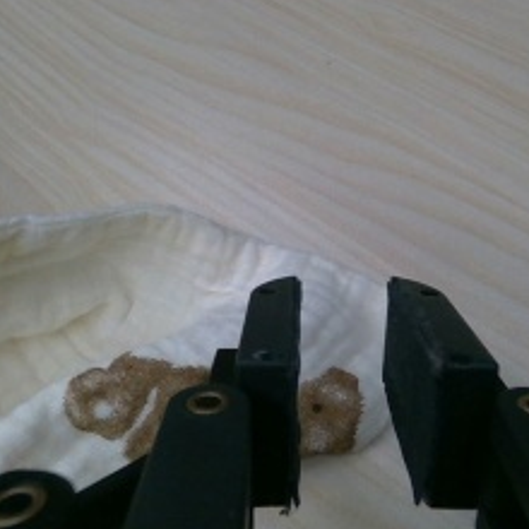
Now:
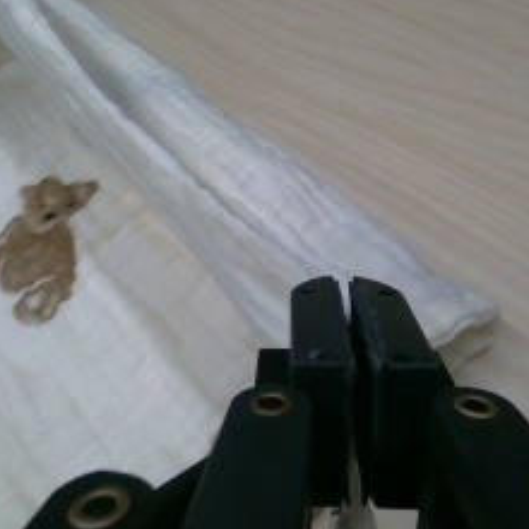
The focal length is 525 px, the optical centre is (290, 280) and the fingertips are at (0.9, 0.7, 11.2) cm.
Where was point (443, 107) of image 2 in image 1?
[304, 129]
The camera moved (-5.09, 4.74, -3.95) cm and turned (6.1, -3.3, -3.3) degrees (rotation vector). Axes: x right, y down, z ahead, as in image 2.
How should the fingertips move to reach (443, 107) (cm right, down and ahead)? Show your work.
In image 1: (304, 129)
Lens distortion: small
Corrected for the turn = (304, 129) rotated by (-6.1, 3.3, 3.3) degrees = (341, 189)
Parallax in x = 341 − 443 = -102 px
Pixels from centre = 341 − 290 = 51 px
Depth = (focal length × move right − pixels from centre × move ahead) ÷ parallax = (525 × (-5.09) − 51 × (-3.95)) ÷ (-102) = (-2672.25 − (-201.45)) ÷ (-102) = -2470.8 ÷ (-102) = 24.2 cm
Right of the camera = (x − centre x) × depth ÷ focal length = (443 − 290) × 24.2 ÷ 525 = 7.1 cm
Down from the camera = (y − centre y) × depth ÷ focal length = (107 − 280) × 24.2 ÷ 525 = -8.0 cm
Offset = (right, down, depth) − fingertips = (7.1, -8.0, 24.2) − (0.9, 0.7, 11.2) = (6.2, -8.7, 13.0) cm
Would the fingertips close on that exact spot? no
